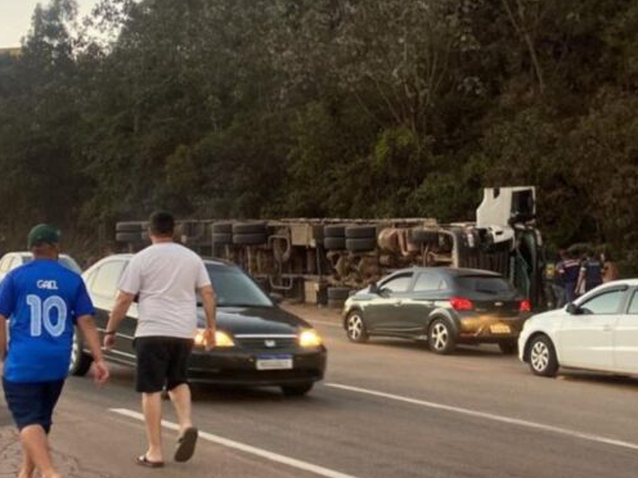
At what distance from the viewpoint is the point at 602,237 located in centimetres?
3112

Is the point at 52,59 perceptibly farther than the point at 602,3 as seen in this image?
Yes

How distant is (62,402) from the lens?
478 inches

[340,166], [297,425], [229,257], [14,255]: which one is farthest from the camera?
[340,166]

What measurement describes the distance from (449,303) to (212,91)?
3135 cm

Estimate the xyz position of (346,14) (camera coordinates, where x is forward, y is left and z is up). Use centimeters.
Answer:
(3614, -91, 736)

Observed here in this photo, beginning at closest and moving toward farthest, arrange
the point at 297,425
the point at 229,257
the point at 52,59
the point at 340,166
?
1. the point at 297,425
2. the point at 229,257
3. the point at 340,166
4. the point at 52,59

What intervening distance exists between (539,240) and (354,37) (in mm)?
14275

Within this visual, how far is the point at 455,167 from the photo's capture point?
37761mm

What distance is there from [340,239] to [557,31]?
1430 centimetres

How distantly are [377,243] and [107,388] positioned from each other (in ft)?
48.6

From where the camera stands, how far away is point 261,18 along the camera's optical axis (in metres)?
45.1

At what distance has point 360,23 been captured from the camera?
35465mm

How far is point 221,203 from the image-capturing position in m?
45.2

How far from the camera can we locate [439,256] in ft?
81.8

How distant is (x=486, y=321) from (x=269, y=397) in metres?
6.92

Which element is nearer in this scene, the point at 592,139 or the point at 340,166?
the point at 592,139

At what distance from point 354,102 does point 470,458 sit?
33.5 meters

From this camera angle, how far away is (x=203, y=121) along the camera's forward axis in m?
49.9

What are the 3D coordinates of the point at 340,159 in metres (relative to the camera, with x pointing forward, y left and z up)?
(42.03, -0.81, 3.02)

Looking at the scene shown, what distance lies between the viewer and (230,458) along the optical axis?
9.08 metres

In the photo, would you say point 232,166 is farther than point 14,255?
Yes

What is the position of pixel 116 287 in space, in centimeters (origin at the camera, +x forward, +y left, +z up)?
(1402, 256, -61)
